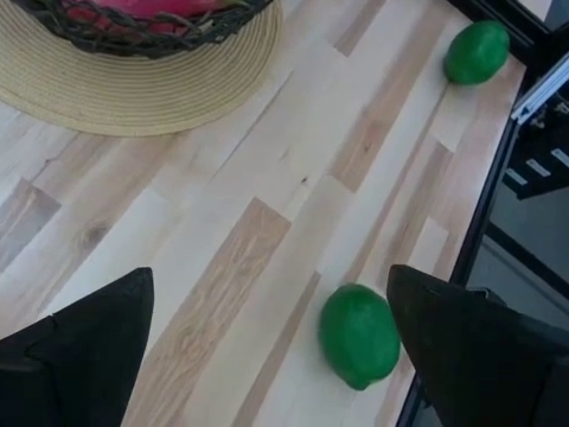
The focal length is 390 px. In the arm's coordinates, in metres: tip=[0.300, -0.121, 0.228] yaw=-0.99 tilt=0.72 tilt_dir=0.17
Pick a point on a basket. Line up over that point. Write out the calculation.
Basket: at (102, 30)
Going straight down, the gripper lands at: (157, 318)
Offset right in the image ~ -0.066 m
Offset up in the image ~ 0.211 m
Image right, in the arm's axes = (cos(yaw), sin(yaw)) = (cos(-0.99), sin(-0.99)) = (0.549, -0.836)
Image up, in the arm's axes = (-sin(yaw), cos(yaw)) = (0.836, 0.549)
Move = offset right * image right + offset up * image up = -0.066 * (0.549, -0.836) + 0.211 * (0.836, 0.549) = (0.140, 0.171) m
Goal = tip + move = (0.300, -0.121) + (0.140, 0.171) = (0.440, 0.050) m
Length of the move = sqrt(0.140**2 + 0.171**2) = 0.221 m
Lined up before the move (within 0.02 m)? 0.221 >= 0.02, so no
